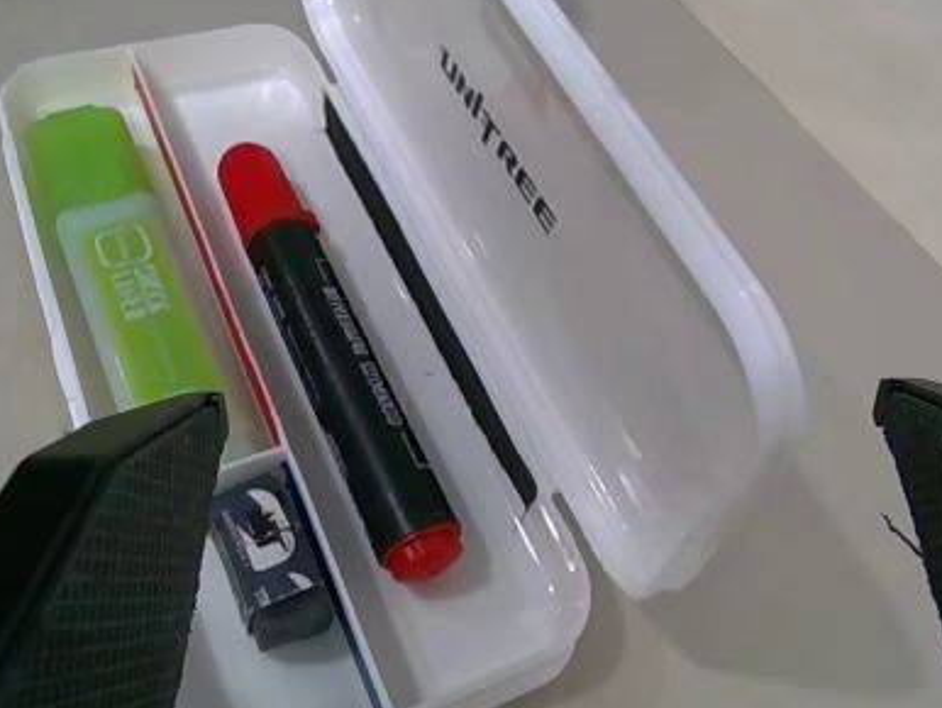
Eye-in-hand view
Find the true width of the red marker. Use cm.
roughly 1.7 centimetres
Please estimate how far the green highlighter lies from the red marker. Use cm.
Close to 5.6 centimetres.
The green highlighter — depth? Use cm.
That's 22.2 centimetres.
